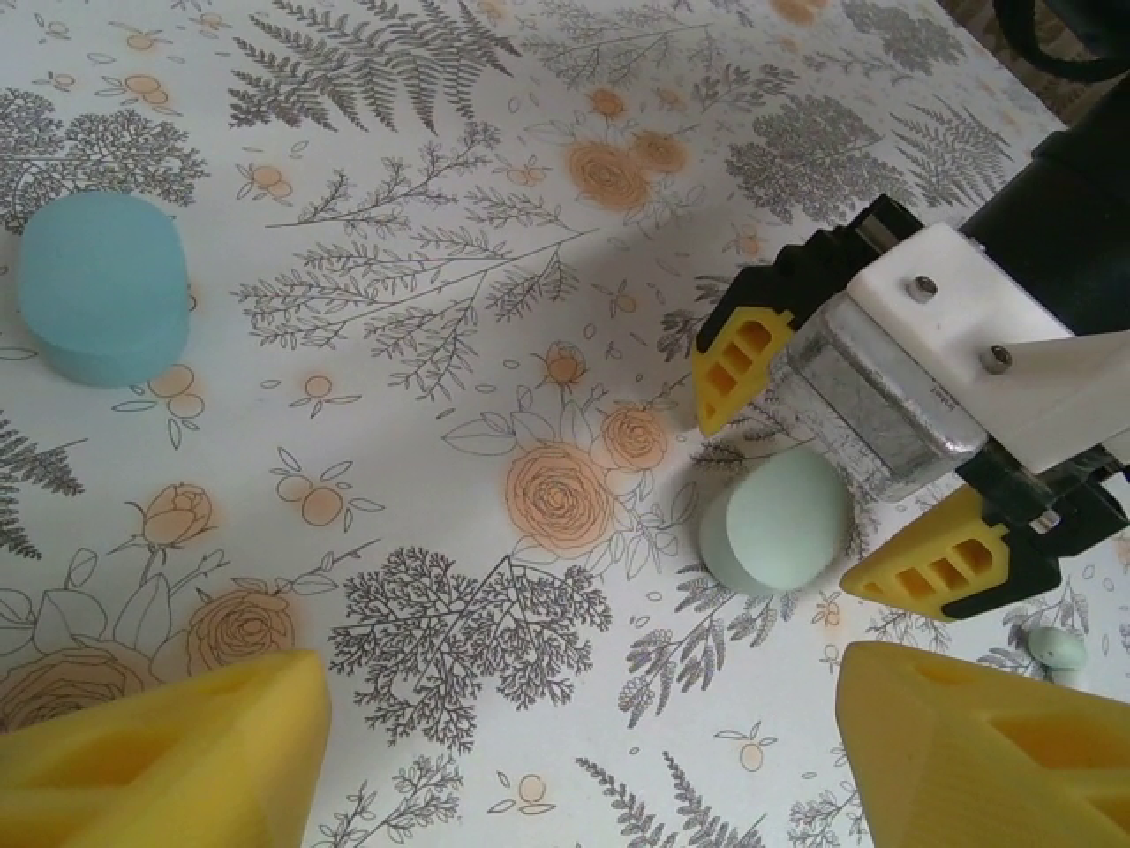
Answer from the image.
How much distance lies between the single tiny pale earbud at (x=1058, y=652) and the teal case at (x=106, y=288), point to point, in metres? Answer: 0.359 metres
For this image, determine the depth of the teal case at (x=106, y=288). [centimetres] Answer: 19.3 centimetres
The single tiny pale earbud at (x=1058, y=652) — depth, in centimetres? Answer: 27.1 centimetres
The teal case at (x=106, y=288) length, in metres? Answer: 0.060 metres
